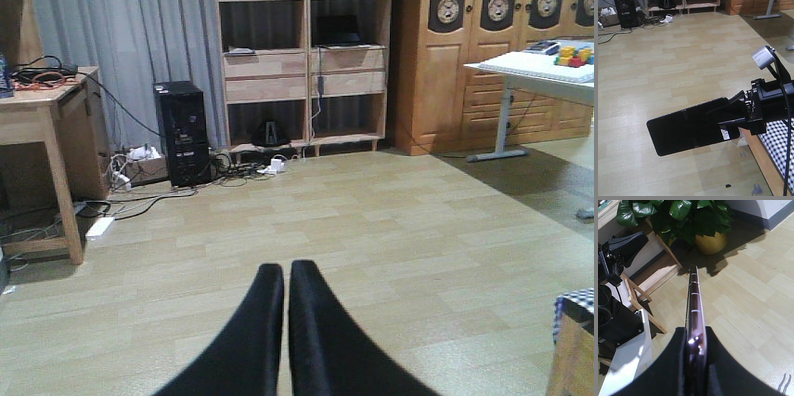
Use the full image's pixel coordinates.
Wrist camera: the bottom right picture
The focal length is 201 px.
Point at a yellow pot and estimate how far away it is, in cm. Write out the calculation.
Pixel: (710, 243)
Opposite edges: (697, 246), (727, 241)
Apparent span = √((727 - 697)² + (246 - 241)²) = 30 px
Real span ≈ 27.6 cm
Distance = focal length · real span / apparent span = 201 · 27.6 / 30 = 184.9 cm
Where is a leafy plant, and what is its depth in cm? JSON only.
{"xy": [681, 212], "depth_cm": 120.1}
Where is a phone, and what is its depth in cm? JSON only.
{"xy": [694, 302], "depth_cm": 12.7}
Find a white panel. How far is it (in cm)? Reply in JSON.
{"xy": [628, 359], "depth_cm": 54.1}
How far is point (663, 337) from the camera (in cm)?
153.9
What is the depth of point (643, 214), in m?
1.312
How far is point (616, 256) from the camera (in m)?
0.392
